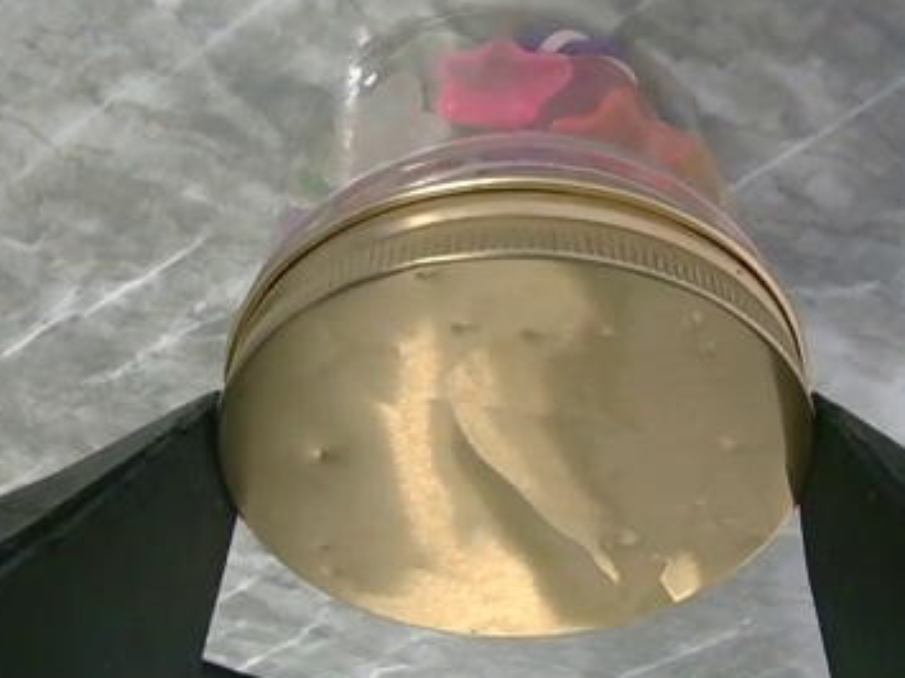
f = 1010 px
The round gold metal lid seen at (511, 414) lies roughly 2.2 cm from the fingertips.
